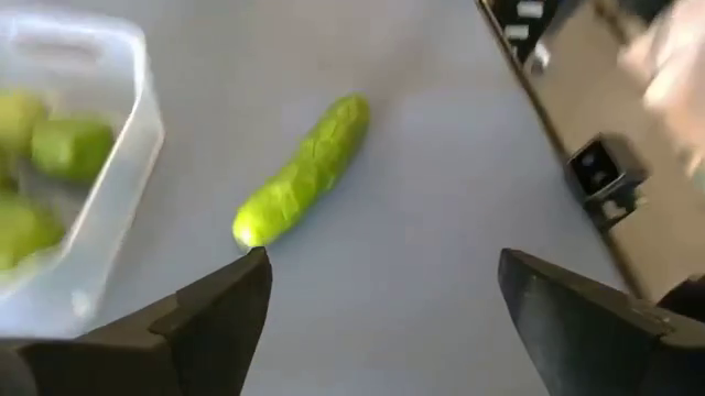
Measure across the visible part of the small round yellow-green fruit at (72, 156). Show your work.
Physical size: about 4.3 cm
Endpoints: (72, 118), (72, 180)
Size in pixels = 180 - 118 = 62 px
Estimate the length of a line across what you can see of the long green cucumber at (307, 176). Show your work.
Physical size: about 3.3 cm
Endpoints: (290, 161), (324, 191)
Size in pixels = sqrt((324 - 290)^2 + (191 - 161)^2) = 45 px
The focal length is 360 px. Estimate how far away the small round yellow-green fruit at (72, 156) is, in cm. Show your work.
Distance = focal length * physical size / size in pixels = 360 * 4.3 / 62 = 25.0 cm
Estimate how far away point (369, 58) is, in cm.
39.3
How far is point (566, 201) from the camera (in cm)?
32.4
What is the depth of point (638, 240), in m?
0.313
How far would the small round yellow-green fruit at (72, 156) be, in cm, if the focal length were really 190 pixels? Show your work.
Distance = focal length * physical size / size in pixels = 190 * 4.3 / 62 = 13.2 cm
